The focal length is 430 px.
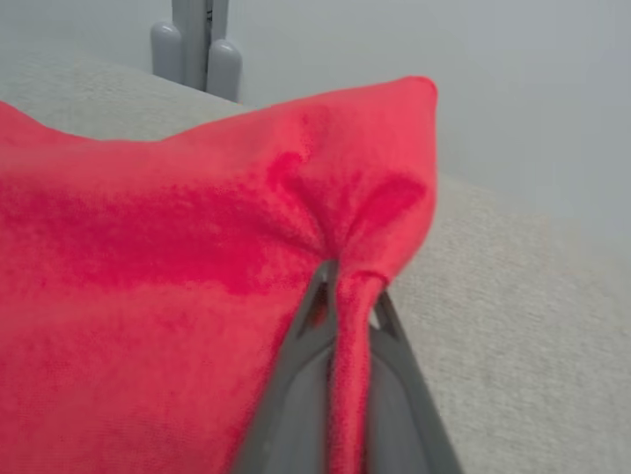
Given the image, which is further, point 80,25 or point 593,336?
point 80,25

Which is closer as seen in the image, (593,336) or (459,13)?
(593,336)

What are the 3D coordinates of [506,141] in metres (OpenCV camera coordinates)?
(0.235, -0.118, 0.515)

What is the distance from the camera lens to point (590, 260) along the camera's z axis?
0.863ft

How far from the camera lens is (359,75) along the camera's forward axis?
19.89 inches

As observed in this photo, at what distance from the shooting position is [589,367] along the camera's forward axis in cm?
20.3

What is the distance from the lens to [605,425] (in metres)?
0.184

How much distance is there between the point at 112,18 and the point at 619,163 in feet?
2.073

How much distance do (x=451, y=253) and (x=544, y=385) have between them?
3.10 inches

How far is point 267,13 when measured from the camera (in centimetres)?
48.4

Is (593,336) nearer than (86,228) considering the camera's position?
No

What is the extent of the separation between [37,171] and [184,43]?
0.435m

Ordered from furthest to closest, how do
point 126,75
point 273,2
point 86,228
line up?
point 273,2
point 126,75
point 86,228

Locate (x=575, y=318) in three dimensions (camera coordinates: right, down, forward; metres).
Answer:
(0.143, 0.045, 0.222)

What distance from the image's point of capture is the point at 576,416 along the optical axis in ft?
0.600

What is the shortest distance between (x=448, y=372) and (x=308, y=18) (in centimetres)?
42.3

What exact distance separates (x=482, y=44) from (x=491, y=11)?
33 millimetres

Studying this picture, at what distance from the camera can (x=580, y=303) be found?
0.761 ft

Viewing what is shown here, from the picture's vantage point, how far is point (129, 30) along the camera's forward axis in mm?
532

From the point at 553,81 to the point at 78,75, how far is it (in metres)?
0.446

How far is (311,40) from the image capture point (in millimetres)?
493

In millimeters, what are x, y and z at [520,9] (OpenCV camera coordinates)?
(202, -226, 411)

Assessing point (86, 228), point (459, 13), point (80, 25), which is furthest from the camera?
point (80, 25)
